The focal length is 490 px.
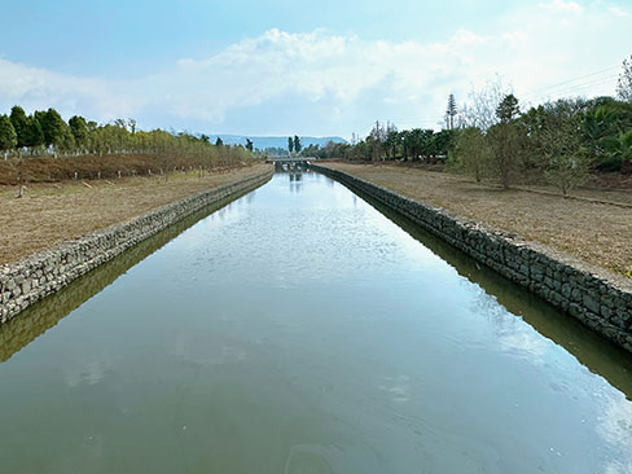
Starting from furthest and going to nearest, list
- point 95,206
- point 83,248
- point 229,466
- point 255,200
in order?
1. point 255,200
2. point 95,206
3. point 83,248
4. point 229,466

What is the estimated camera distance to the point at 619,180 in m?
20.8

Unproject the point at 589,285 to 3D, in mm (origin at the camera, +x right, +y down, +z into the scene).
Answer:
(3522, 608, 6716)

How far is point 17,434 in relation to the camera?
4.15 metres

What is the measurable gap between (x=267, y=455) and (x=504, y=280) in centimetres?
676

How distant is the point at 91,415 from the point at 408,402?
2.95 meters

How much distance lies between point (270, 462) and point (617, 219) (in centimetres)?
1123

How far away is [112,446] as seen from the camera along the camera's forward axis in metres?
3.98

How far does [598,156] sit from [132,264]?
21.0 metres

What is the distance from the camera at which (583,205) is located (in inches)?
606

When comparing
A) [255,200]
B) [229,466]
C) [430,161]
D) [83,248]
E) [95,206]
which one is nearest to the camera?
[229,466]

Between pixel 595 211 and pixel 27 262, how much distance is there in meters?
13.5

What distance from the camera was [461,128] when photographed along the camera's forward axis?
32581 mm

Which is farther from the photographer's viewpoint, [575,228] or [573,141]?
[573,141]

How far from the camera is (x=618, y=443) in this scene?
424 centimetres

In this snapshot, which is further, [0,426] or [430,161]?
[430,161]

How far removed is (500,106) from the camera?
22.8 meters

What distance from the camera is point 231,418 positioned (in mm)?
4436

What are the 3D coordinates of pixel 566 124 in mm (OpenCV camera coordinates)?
(9777, -4455, 19973)

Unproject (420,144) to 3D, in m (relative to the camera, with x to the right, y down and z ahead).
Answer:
(10.58, -9.64, 51.25)

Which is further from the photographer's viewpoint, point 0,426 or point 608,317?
point 608,317

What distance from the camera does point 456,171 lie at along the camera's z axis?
2993 centimetres

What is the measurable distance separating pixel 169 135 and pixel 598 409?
167 ft
